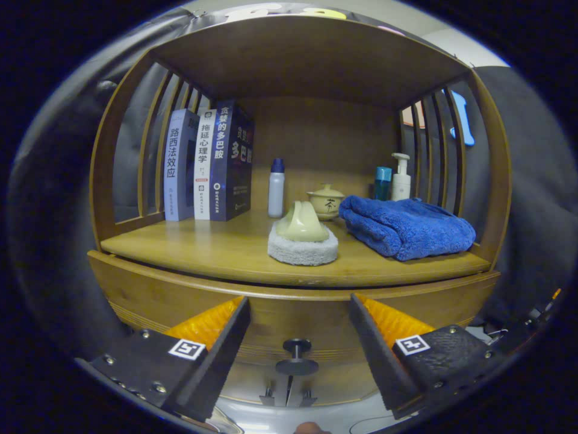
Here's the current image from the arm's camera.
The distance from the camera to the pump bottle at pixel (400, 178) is 38 centimetres.
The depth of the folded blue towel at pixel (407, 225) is 18 centimetres.
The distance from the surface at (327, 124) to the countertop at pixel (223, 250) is 44 centimetres.
